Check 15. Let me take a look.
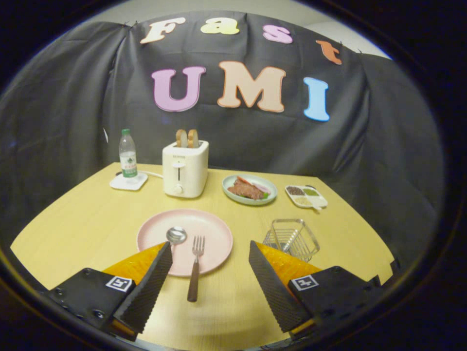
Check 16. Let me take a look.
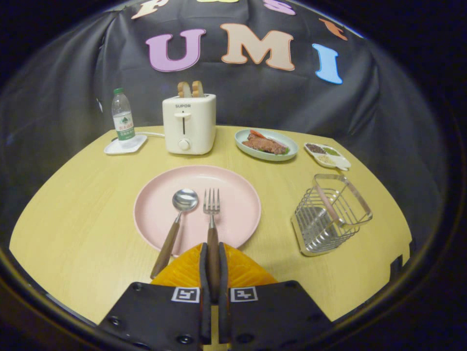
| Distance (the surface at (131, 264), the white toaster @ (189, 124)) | 34 cm |
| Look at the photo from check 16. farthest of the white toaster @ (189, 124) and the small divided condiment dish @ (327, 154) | The small divided condiment dish |
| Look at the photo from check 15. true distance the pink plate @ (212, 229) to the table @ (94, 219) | 33 cm |
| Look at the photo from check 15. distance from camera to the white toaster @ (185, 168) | 43 cm |
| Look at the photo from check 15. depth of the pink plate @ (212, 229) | 35 cm |
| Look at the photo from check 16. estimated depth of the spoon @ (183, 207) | 25 cm |
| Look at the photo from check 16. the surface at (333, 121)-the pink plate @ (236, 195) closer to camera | The pink plate @ (236, 195) |
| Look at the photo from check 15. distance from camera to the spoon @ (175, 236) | 31 cm |
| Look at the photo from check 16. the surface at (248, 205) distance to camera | 27 cm |
